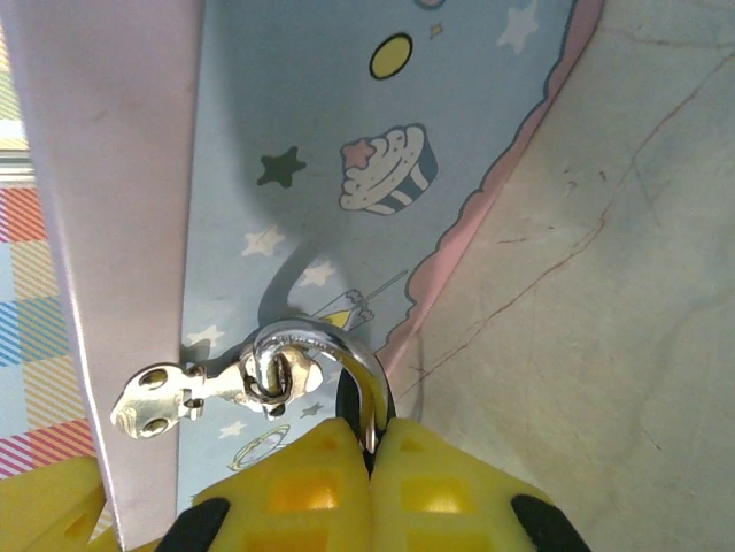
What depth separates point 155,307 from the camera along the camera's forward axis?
69 mm

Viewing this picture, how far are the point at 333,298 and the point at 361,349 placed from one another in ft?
0.04

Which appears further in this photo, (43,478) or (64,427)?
(64,427)

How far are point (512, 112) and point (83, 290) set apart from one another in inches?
2.78

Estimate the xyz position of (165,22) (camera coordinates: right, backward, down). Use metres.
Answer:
(-0.019, -0.044, -0.025)

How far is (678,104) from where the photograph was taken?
61 millimetres

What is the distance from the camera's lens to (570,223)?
0.253 feet

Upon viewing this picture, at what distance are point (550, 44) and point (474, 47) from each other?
14mm

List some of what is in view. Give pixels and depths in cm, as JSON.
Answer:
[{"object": "padlock", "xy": [356, 368], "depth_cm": 8.6}]

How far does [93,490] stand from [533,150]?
5.44 inches

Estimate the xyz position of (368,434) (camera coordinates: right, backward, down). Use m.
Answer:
(0.001, -0.084, 0.029)

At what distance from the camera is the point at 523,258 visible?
0.09 m

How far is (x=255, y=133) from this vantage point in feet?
0.19

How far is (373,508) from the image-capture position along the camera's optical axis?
6.1 cm

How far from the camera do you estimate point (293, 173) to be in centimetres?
6.4

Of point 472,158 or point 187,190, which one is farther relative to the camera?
point 472,158

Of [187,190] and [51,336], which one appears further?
[51,336]

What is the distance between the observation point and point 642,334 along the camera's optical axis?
0.07 meters
